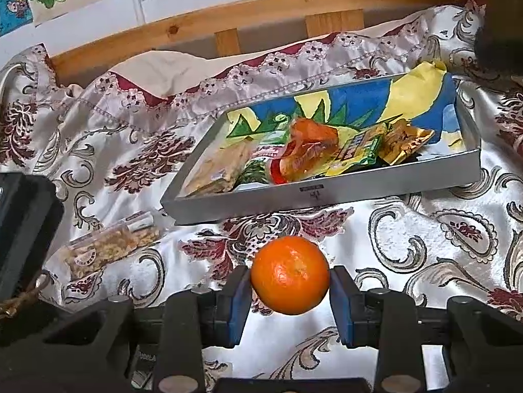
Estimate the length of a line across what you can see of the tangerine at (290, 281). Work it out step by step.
True span ≈ 3.0 cm
Endpoints: (290, 235), (290, 315)
Span in the image = 315 − 235 = 80 px
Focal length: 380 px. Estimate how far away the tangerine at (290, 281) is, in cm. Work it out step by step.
Distance = focal length × true span / span in the image = 380 × 3.0 / 80 = 14.2 cm
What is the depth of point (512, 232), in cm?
29.9
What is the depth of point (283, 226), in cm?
36.6
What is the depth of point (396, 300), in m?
0.10
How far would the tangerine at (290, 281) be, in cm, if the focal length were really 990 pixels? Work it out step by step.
Distance = focal length × true span / span in the image = 990 × 3.0 / 80 = 37.1 cm
